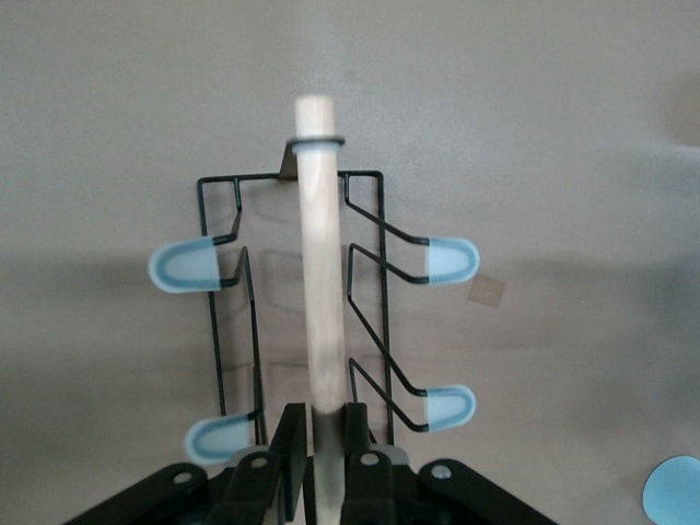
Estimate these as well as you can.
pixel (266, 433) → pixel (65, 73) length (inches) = 12
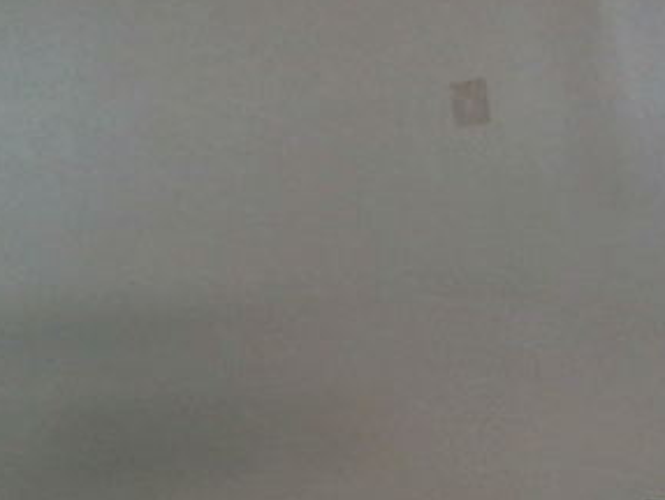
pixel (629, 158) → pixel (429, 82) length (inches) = 6
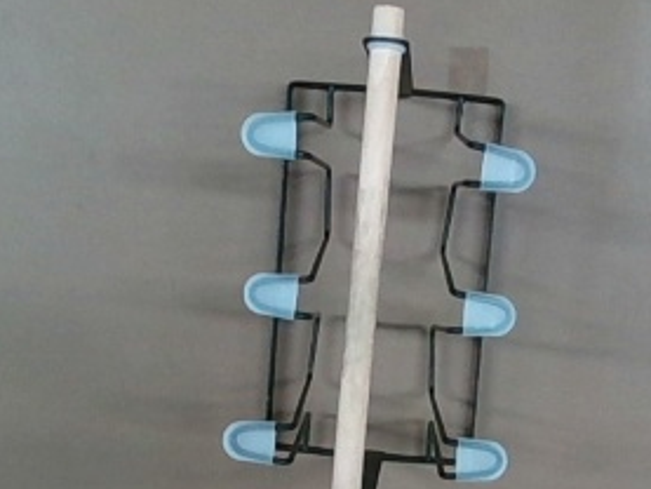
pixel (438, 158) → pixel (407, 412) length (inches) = 6
